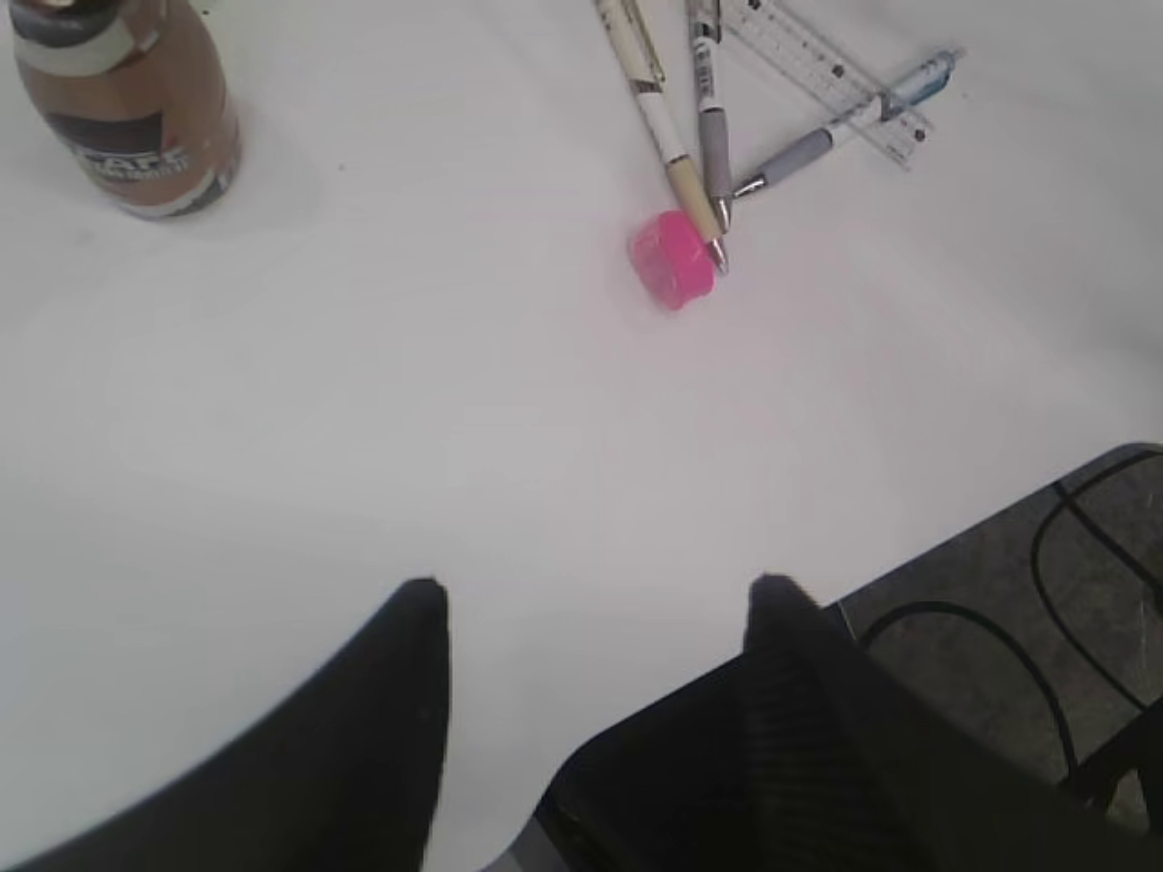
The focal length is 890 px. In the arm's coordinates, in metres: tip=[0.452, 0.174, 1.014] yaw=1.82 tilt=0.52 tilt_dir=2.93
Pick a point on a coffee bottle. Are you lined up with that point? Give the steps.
Coffee bottle: at (122, 73)
Spot straight below the gripper: (440, 542)
Offset right in the picture ≈ -0.099 m
Offset up in the picture ≈ 0.136 m
Picture right, in the arm's axes = (cos(yaw), sin(yaw)) = (cos(1.82), sin(1.82)) = (-0.247, 0.969)
Picture up, in the arm's axes = (-sin(yaw), cos(yaw)) = (-0.969, -0.247)
Move = offset right × picture right + offset up × picture up = -0.099 × (-0.247, 0.969) + 0.136 × (-0.969, -0.247) = (-0.107, -0.130) m
Target = tip + move = (0.452, 0.174) + (-0.107, -0.130) = (0.345, 0.044) m
Length of the move = √((-0.107)² + (-0.130)²) = 0.168 m
Lined up (within 0.02 m)? 0.168 ≥ 0.02, so no
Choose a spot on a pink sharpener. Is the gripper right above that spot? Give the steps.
Pink sharpener: at (673, 262)
Spot straight below the gripper: (440, 542)
Offset right in the picture ≈ 0.089 m
Offset up in the picture ≈ 0.114 m
Picture right, in the arm's axes = (cos(yaw), sin(yaw)) = (cos(1.82), sin(1.82)) = (-0.247, 0.969)
Picture up, in the arm's axes = (-sin(yaw), cos(yaw)) = (-0.969, -0.247)
Move = offset right × picture right + offset up × picture up = 0.089 × (-0.247, 0.969) + 0.114 × (-0.969, -0.247) = (-0.132, 0.058) m
Target = tip + move = (0.452, 0.174) + (-0.132, 0.058) = (0.320, 0.232) m
Length of the move = √((-0.132)² + 0.058²) = 0.144 m
Lined up (within 0.02 m)? 0.144 ≥ 0.02, so no
